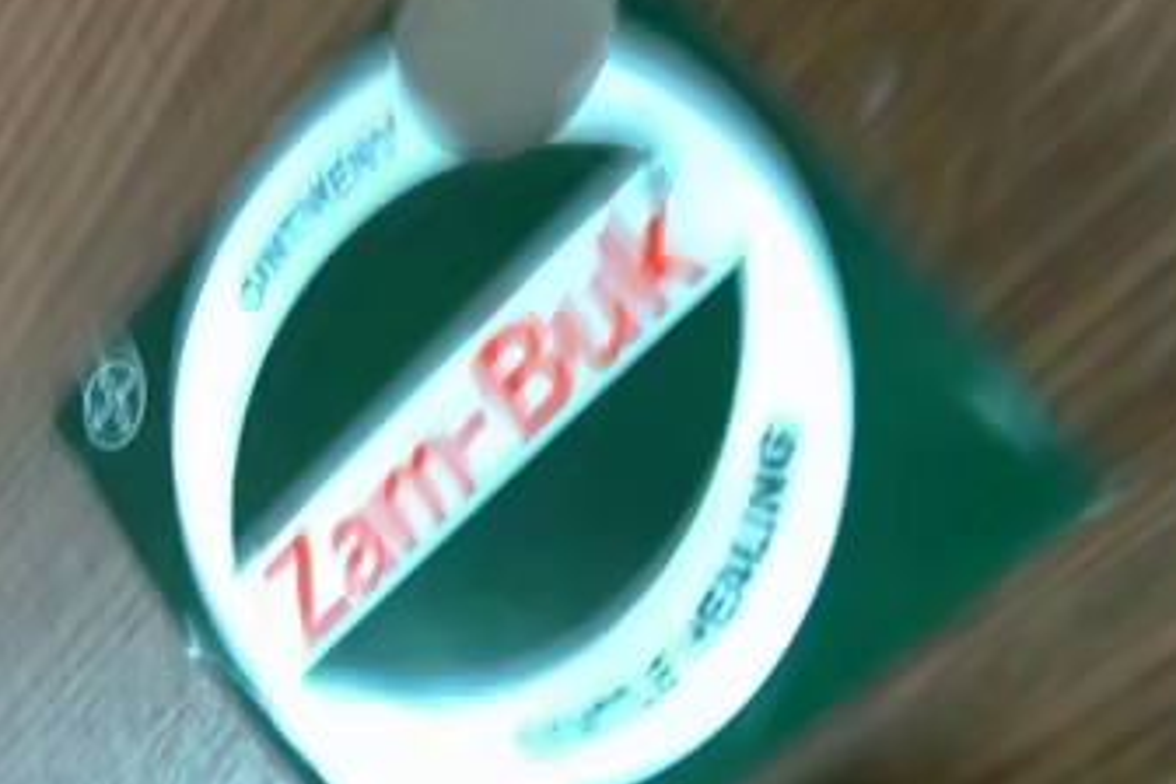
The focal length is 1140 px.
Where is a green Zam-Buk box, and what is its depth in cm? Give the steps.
Pixel: (568, 460)
Edges: (291, 122), (777, 746)
Span in pixels = √((777 − 291)² + (746 − 122)²) = 791 px
Real span ≈ 6.0 cm
Depth = focal length × real span / span in pixels = 1140 × 6.0 / 791 = 8.6 cm
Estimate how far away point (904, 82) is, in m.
0.096
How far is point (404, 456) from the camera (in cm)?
8.5
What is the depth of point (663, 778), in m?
0.082
